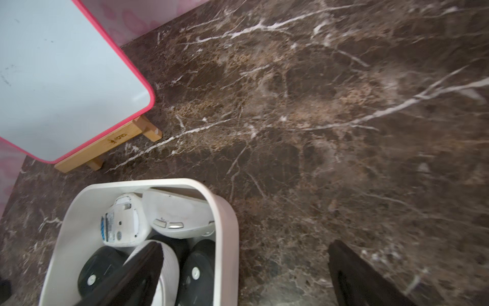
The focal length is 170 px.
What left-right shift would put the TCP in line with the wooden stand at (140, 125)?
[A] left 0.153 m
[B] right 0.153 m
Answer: A
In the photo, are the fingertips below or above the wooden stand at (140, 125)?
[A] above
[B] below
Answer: B
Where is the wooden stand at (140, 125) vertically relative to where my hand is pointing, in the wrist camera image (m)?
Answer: Up 0.009 m.
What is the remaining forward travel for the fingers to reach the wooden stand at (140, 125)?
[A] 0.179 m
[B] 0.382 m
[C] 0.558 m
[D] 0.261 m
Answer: A
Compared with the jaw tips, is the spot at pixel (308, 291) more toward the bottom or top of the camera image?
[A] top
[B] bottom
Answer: B
